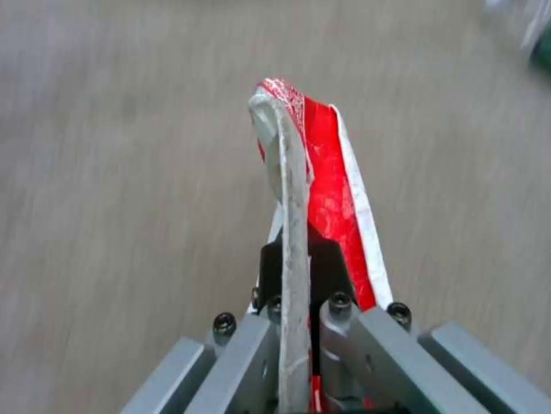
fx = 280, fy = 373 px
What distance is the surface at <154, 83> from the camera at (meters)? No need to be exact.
Around 0.28 m
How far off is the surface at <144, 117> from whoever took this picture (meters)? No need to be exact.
Around 0.26 m
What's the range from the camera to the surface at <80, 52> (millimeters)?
Around 289 mm
